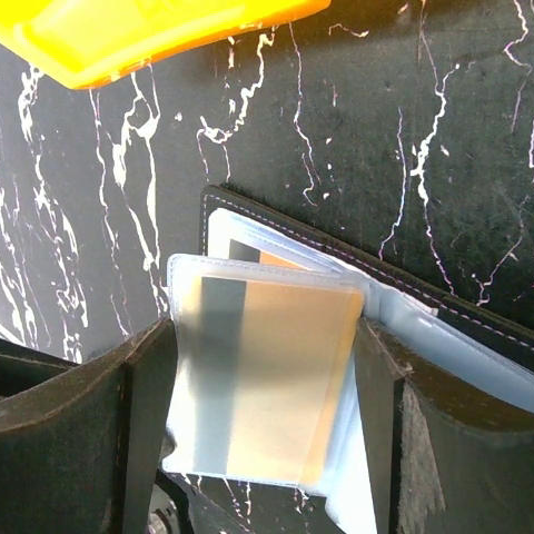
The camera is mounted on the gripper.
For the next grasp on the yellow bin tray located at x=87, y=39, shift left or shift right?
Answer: left
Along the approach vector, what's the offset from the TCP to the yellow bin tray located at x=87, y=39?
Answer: 7.1 cm
